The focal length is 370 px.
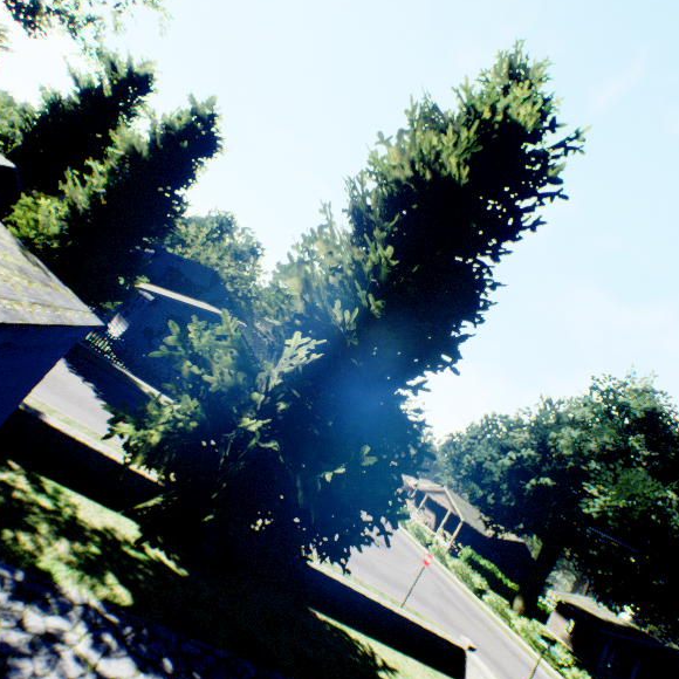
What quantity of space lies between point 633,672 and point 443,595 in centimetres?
2162

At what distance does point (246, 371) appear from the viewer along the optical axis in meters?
7.81

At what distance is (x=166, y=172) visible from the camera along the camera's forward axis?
2313 cm

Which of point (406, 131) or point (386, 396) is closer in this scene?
point (386, 396)

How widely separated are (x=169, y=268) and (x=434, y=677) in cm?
3484

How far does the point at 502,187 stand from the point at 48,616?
12.2m

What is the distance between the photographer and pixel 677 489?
27302 mm

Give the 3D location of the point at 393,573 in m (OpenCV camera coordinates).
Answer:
(2.89, 12.27, 19.63)

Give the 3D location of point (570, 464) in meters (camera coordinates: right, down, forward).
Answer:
(19.57, 10.51, 31.08)

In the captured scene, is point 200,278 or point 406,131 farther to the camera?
point 200,278

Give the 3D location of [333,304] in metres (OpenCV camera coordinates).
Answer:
(-0.14, -0.84, 9.07)

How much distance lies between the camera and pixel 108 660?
5.13 meters

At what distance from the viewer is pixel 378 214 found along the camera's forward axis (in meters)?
9.74

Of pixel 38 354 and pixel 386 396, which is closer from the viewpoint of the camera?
pixel 38 354

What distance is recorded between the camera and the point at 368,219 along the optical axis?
1036 centimetres

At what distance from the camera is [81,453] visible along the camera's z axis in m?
8.66

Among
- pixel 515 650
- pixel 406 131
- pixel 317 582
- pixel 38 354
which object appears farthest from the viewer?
pixel 515 650

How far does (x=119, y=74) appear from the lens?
133ft

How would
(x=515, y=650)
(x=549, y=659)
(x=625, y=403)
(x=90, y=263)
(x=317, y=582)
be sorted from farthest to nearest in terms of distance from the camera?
(x=625, y=403) > (x=549, y=659) > (x=515, y=650) > (x=90, y=263) > (x=317, y=582)

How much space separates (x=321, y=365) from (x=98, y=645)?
19.2 feet

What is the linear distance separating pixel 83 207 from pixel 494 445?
37941 mm

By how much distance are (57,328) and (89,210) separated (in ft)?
68.8

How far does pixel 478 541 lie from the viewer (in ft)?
155
